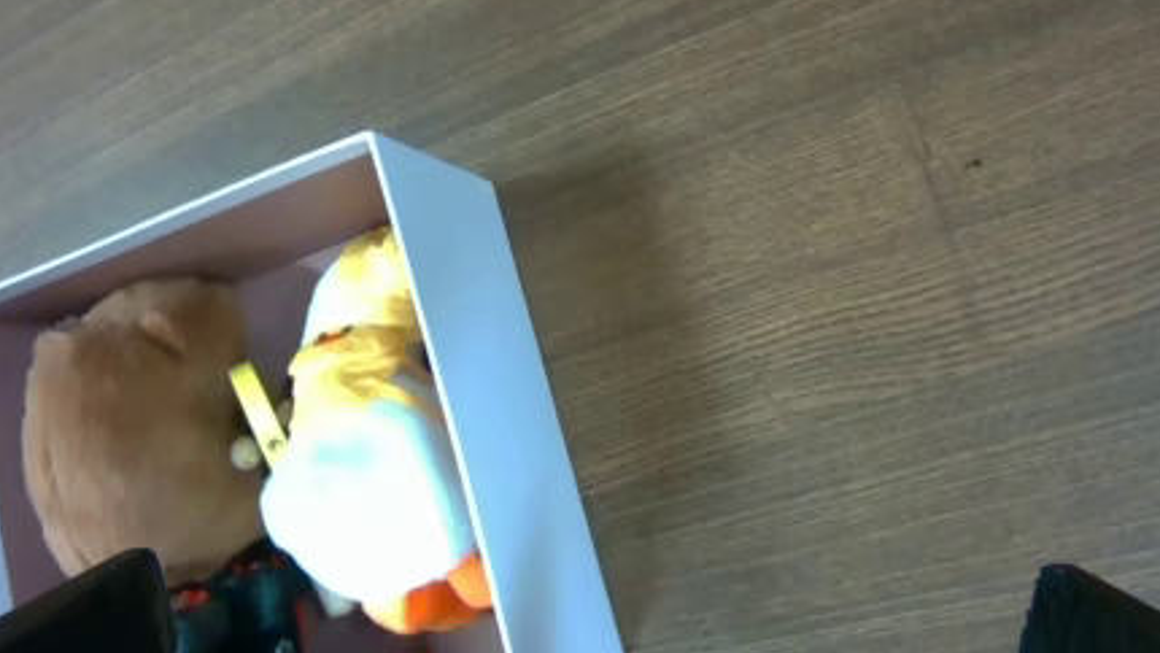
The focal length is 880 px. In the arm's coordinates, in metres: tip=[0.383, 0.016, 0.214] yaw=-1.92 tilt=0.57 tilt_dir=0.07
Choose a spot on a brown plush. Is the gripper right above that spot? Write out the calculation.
Brown plush: at (130, 427)
Spot straight below the gripper: (774, 427)
Offset right in the picture ≈ -0.201 m
Offset up in the picture ≈ 0.000 m
Picture right, in the arm's axes = (cos(yaw), sin(yaw)) = (cos(-1.92), sin(-1.92)) = (-0.342, -0.940)
Picture up, in the arm's axes = (-sin(yaw), cos(yaw)) = (0.940, -0.342)
Move = offset right * picture right + offset up * picture up = -0.201 * (-0.342, -0.940) + 0.000 * (0.940, -0.342) = (0.069, 0.189) m
Target = tip + move = (0.383, 0.016) + (0.069, 0.189) = (0.452, 0.205) m
Length of the move = sqrt(0.069^2 + 0.189^2) = 0.201 m
Lined up (within 0.02 m)? 0.201 >= 0.02, so no
